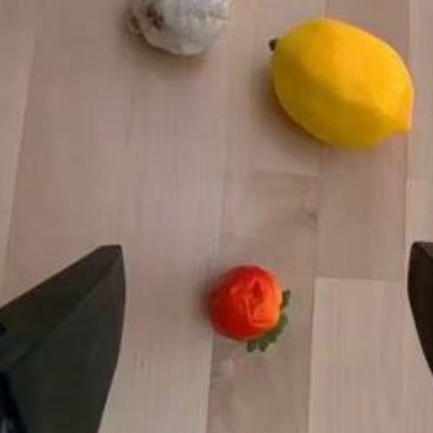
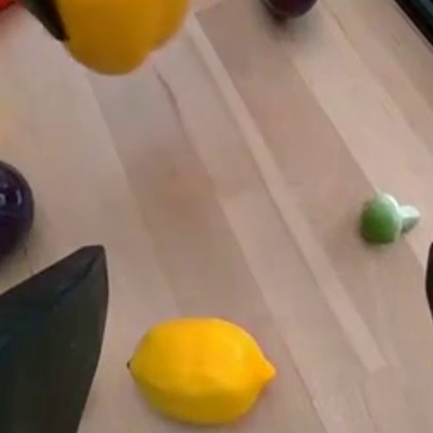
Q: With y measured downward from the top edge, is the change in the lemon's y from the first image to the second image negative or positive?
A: positive
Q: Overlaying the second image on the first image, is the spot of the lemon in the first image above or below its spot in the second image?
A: above
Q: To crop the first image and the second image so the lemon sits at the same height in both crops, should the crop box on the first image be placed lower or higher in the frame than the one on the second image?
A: higher
